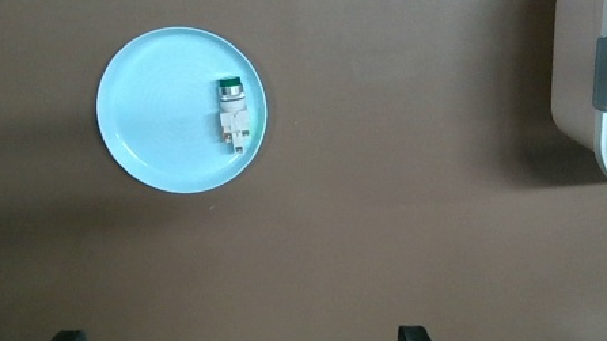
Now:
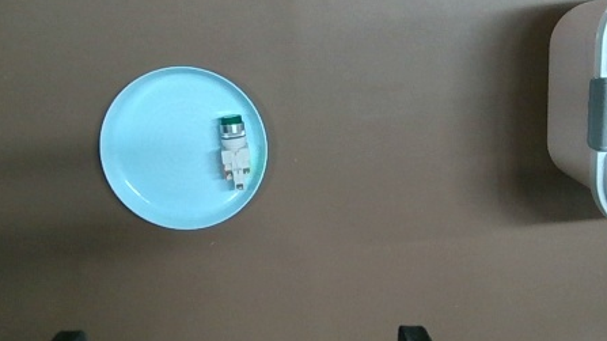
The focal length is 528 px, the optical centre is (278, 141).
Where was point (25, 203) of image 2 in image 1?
[23, 167]
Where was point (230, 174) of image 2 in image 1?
[229, 137]
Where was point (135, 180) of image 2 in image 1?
[133, 143]
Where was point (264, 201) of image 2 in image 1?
[263, 165]
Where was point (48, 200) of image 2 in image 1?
[46, 164]
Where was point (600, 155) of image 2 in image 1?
[606, 116]
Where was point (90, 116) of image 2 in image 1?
[86, 78]
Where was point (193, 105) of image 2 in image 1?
[191, 67]
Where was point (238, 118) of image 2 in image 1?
[237, 80]
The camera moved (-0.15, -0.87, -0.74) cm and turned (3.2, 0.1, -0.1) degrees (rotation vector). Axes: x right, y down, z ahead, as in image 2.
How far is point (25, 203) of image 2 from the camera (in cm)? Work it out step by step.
In image 1: (23, 167)
Lens distortion: small
Corrected for the turn = (23, 167) rotated by (-3.2, -0.1, 0.1) degrees = (21, 196)
Shift in y = 196 - 203 = -7 px, too small to triangulate
Depth ≈ 60.5 cm
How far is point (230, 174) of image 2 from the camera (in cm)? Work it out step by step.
In image 1: (229, 137)
Lens distortion: small
Corrected for the turn = (229, 137) rotated by (-3.2, -0.1, 0.1) degrees = (228, 166)
Shift in y = 166 - 174 = -8 px, too small to triangulate
Depth ≈ 57.0 cm
